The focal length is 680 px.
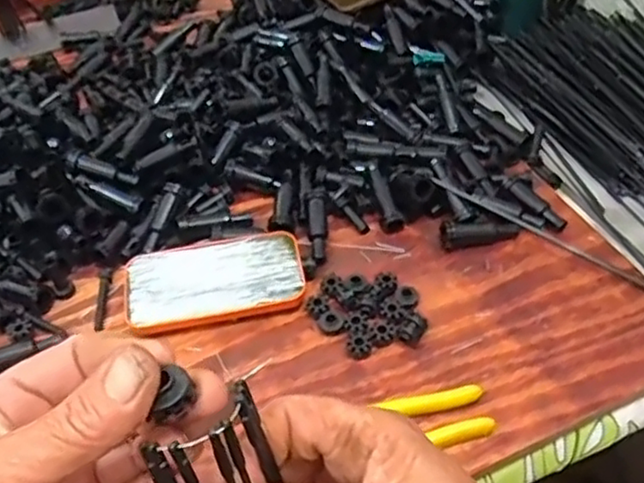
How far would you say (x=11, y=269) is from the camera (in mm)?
580

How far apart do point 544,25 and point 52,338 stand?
61.8cm

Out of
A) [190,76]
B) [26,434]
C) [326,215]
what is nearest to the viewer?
[26,434]

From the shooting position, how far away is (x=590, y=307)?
54.4 cm

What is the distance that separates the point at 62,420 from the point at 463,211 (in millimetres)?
450

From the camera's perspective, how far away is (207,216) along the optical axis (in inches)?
24.03

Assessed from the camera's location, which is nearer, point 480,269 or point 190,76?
point 480,269

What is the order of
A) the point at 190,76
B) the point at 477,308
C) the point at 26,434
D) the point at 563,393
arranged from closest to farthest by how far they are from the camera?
the point at 26,434 → the point at 563,393 → the point at 477,308 → the point at 190,76

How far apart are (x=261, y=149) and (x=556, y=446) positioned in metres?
0.363

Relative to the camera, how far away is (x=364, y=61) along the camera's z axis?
762mm

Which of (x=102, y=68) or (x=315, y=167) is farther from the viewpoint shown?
(x=102, y=68)

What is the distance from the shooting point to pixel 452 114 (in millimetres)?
692

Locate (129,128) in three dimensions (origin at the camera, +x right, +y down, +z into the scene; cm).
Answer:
(-18.7, -11.0, 65.5)

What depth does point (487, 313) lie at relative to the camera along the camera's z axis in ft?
1.766

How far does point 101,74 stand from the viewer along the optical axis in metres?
0.791

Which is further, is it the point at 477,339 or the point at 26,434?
the point at 477,339

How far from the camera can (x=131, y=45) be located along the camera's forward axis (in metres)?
0.848

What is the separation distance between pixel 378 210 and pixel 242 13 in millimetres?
375

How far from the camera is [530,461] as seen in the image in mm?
485

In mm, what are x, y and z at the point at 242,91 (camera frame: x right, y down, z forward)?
(-82, -155, 699)

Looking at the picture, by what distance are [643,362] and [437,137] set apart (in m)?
0.286

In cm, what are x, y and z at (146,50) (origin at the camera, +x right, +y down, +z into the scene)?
(-21.5, -23.4, 82.8)

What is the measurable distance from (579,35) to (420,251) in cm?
34.7
